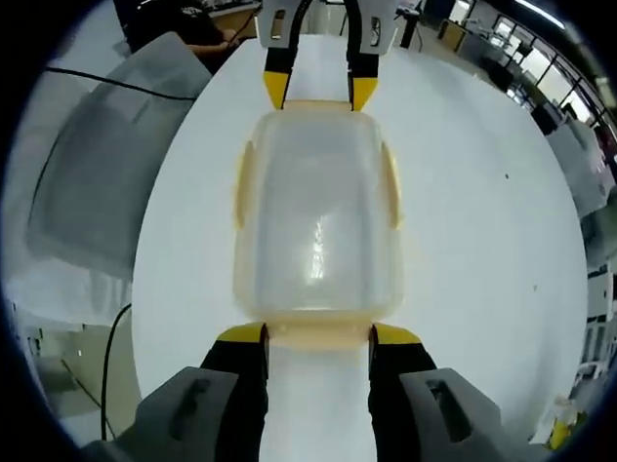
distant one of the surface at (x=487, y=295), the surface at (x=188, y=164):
surface at (x=188, y=164)
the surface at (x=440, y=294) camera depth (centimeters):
18.5
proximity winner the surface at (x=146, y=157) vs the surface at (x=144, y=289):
surface at (x=144, y=289)
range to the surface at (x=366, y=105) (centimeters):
27.6
